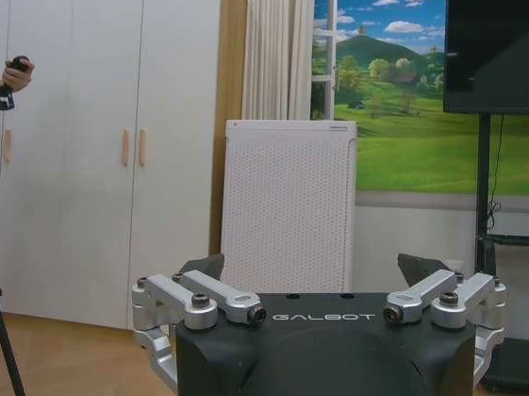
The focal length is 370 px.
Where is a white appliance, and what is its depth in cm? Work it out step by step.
Pixel: (289, 204)
Edge pixels: (223, 203), (354, 209)
Span in pixels = sqrt((354 - 223)^2 + (209 - 203)^2) = 131 px
Physical span ≈ 53.9 cm
Depth = focal length * physical span / span in pixels = 370 * 53.9 / 131 = 152.2 cm
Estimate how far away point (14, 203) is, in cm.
182.7
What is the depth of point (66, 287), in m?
1.763
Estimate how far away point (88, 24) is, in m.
1.759
